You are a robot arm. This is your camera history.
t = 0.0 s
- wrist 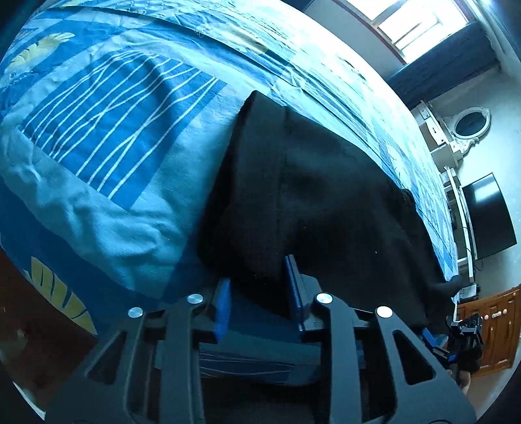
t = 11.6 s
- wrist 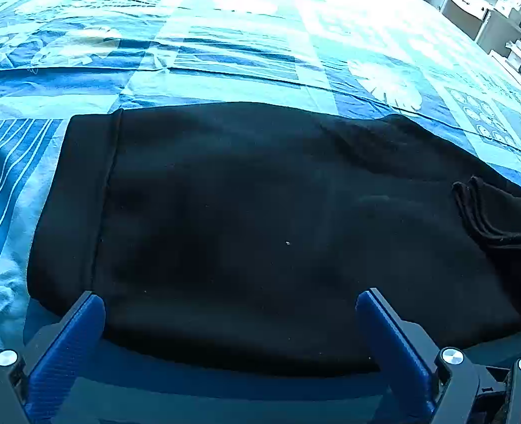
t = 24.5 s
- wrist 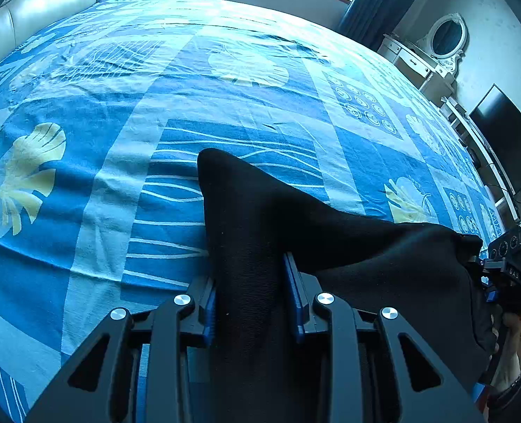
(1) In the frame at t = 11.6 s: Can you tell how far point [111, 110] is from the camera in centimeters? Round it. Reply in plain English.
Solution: Its depth is about 24 centimeters.
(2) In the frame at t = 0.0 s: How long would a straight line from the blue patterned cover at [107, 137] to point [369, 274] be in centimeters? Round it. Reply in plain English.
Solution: Close to 24 centimeters.
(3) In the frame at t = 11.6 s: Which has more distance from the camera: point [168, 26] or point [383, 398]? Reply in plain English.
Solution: I think point [168, 26].
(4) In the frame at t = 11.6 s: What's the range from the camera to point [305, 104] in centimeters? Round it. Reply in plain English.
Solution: The depth is 30 centimeters.
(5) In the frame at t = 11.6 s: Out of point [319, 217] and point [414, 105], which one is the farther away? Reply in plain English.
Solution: Point [414, 105], it's more distant.
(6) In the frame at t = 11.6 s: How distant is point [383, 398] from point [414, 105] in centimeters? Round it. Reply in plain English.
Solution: Just about 36 centimeters.
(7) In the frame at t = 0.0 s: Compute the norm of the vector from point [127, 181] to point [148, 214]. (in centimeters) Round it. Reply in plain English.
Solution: About 3 centimeters apart.
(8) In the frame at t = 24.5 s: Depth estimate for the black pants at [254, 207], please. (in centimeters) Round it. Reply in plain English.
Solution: Approximately 12 centimeters.
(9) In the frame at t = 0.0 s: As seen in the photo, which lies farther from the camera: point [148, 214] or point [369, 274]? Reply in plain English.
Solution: Point [369, 274] is further.
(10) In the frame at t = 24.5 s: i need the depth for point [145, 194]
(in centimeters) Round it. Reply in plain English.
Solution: 13 centimeters from the camera.
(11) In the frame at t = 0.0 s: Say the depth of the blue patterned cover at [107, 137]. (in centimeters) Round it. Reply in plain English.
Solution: Close to 10 centimeters.
